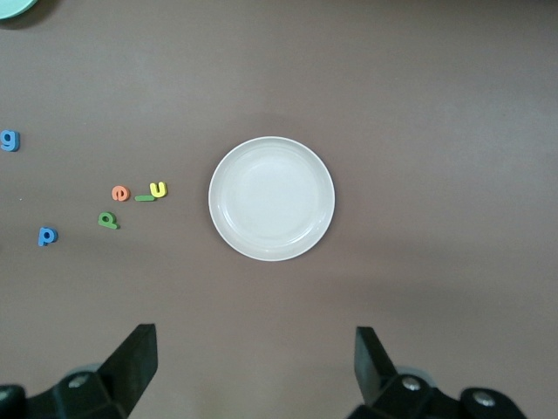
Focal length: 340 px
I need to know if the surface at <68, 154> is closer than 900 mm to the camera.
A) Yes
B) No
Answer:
A
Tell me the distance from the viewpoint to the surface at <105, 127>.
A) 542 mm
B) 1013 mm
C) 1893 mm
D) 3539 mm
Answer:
A
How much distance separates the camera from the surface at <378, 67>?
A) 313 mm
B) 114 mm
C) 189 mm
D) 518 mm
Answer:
D
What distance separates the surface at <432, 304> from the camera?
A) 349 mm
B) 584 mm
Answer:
B
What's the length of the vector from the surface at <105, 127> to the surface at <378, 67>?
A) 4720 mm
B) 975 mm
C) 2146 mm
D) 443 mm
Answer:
D
